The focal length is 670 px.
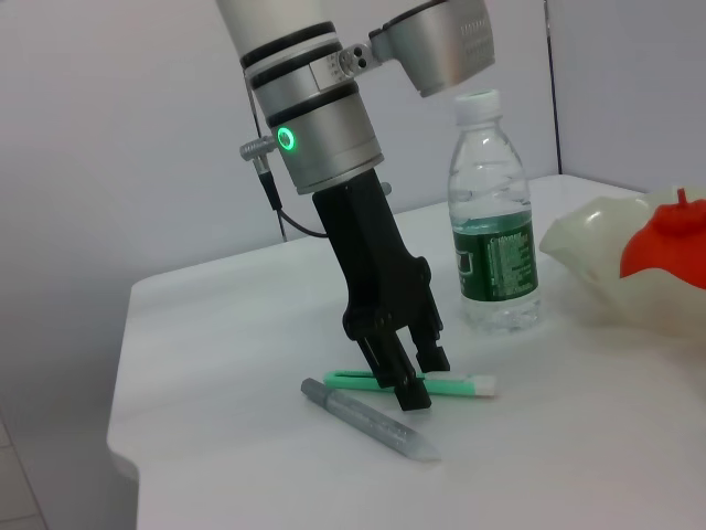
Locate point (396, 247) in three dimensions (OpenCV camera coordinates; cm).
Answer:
(2.1, -1.1, 39.3)

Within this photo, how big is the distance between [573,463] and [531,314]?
0.556ft

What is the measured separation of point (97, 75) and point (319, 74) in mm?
516

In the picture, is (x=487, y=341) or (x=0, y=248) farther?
(x=0, y=248)

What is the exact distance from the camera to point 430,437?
40.0 centimetres

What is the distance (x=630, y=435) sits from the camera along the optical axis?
37.0cm

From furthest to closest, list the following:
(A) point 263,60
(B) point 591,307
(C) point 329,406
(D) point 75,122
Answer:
1. (D) point 75,122
2. (B) point 591,307
3. (C) point 329,406
4. (A) point 263,60

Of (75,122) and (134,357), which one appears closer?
(134,357)

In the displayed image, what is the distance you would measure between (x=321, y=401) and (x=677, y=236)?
0.279 metres

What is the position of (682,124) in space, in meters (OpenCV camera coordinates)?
(0.332, -0.147, 0.695)

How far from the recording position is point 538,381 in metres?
0.440

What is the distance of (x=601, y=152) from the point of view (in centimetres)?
84.4

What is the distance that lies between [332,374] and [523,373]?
0.134 m

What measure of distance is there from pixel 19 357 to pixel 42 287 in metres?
0.095

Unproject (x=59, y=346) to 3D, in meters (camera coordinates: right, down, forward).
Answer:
(-0.375, 0.099, 0.840)

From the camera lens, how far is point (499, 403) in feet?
1.387

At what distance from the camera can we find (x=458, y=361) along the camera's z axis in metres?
0.484

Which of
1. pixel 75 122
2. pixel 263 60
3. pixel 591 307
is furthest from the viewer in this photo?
pixel 75 122

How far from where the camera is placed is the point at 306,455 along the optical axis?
40.7cm

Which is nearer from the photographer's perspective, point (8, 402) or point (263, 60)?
point (263, 60)

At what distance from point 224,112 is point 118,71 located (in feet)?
0.410

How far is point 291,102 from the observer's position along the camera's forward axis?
351 millimetres

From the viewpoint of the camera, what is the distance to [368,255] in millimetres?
381
